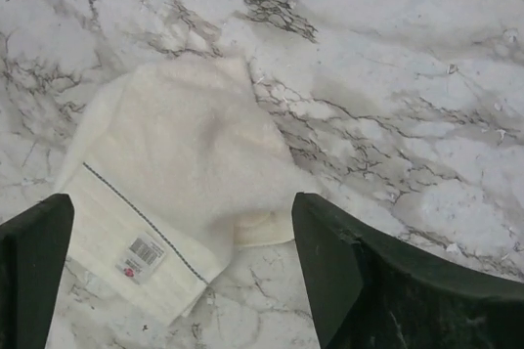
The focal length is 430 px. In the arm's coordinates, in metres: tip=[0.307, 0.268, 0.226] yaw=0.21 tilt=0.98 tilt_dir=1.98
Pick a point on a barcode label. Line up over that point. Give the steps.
Barcode label: pixel (143, 255)
Where the gripper would land: (256, 188)
Gap right in the picture: about -0.099 m
Gap up in the picture: about -0.057 m
Picture right, in the arm's axes = (cos(yaw), sin(yaw)) = (cos(0.21), sin(0.21)) = (0.978, 0.208)
Picture up, in the arm's axes = (-sin(yaw), cos(yaw)) = (-0.208, 0.978)
Move = gap right * picture right + gap up * picture up = -0.099 * (0.978, 0.208) + (-0.057) * (-0.208, 0.978) = (-0.085, -0.076) m
Goal = tip + move = (0.307, 0.268) + (-0.085, -0.076) = (0.222, 0.192) m
Length of the move = sqrt((-0.085)^2 + (-0.076)^2) = 0.114 m
Lined up before moving (within 0.02 m)? 0.114 >= 0.02, so no
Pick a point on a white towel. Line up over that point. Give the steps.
White towel: pixel (177, 115)
Where the gripper would land: (256, 188)
Gap right in the picture: about -0.059 m
Gap up in the picture: about 0.055 m
Picture right, in the arm's axes = (cos(yaw), sin(yaw)) = (cos(0.21), sin(0.21)) = (0.978, 0.208)
Picture up, in the arm's axes = (-sin(yaw), cos(yaw)) = (-0.208, 0.978)
Move = gap right * picture right + gap up * picture up = -0.059 * (0.978, 0.208) + 0.055 * (-0.208, 0.978) = (-0.069, 0.042) m
Goal = tip + move = (0.307, 0.268) + (-0.069, 0.042) = (0.238, 0.310) m
Length of the move = sqrt((-0.069)^2 + 0.042^2) = 0.081 m
Lined up before moving (within 0.02 m)? 0.081 >= 0.02, so no
